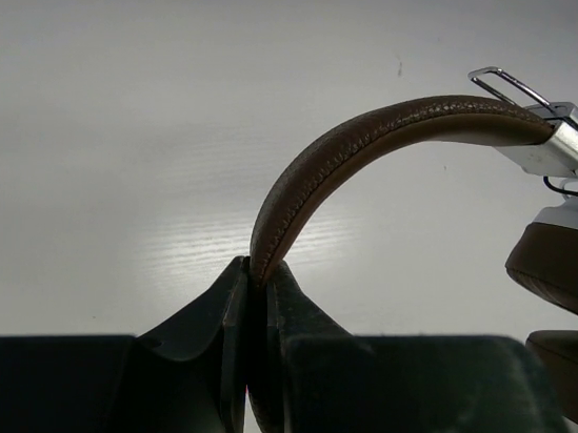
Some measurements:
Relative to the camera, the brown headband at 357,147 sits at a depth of 11.8 cm.
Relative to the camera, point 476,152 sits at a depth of 42.0 cm.
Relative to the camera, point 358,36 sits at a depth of 42.0 cm.
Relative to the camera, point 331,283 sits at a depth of 31.5 cm.
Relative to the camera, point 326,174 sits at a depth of 11.9 cm.
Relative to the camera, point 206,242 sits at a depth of 29.2 cm.
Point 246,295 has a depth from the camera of 11.3 cm.
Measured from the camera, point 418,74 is 43.2 cm away.
